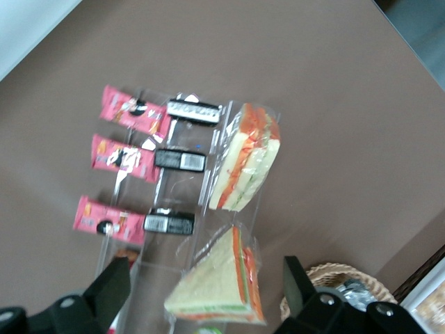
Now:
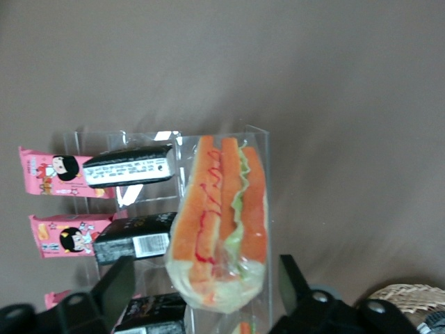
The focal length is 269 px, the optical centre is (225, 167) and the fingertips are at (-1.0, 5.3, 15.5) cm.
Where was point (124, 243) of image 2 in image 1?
[174, 156]
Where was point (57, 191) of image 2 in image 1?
[123, 122]
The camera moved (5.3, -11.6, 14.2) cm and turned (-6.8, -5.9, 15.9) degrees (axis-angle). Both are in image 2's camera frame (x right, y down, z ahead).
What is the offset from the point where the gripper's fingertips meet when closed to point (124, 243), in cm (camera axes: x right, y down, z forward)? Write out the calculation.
Match in image 1: (174, 156)
Lens distortion: small
With the camera's turn undone = (174, 156) rotated by (6.8, 5.9, -15.9) degrees = (196, 135)
Disparity in y = 135 − 243 = -108 px
Pixels from centre = 135 − 167 = -32 px
Depth = (focal length × move down − pixels from centre × move ahead) ÷ disparity = (269 × (-11.6) − (-32) × 14.2) ÷ (-108) = (-3120.4 − (-454.4)) ÷ (-108) = -2666 ÷ (-108) = 24.7 cm
Right of the camera ≈ -9.4 cm
Down from the camera ≈ 7.1 cm
From the fingertips = (right, down, depth) − fingertips = (-9.4, 7.1, 24.7) − (-1.0, 5.3, 15.5) = (-8.4, 1.8, 9.2) cm
Between the fingers? no
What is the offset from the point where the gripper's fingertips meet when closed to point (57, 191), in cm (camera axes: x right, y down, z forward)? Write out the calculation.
Match in image 1: (123, 122)
Lens distortion: small
With the camera's turn undone = (123, 122) rotated by (6.8, 5.9, -15.9) degrees = (139, 117)
Disparity in x = 139 − 57 = 82 px
Pixels from centre = 139 − 225 = -86 px
Depth = (focal length × move right − pixels from centre × move ahead) ÷ disparity = (269 × 5.3 − (-86) × 14.2) ÷ 82 = (1425.7 − (-1221.2)) ÷ 82 = 2646.9 ÷ 82 = 32.3 cm
Right of the camera ≈ -20.4 cm
Down from the camera ≈ 3.0 cm
From the fingertips = (right, down, depth) − fingertips = (-20.4, 3.0, 32.3) − (-1.0, 5.3, 15.5) = (-19.4, -2.3, 16.8) cm
Between the fingers? no
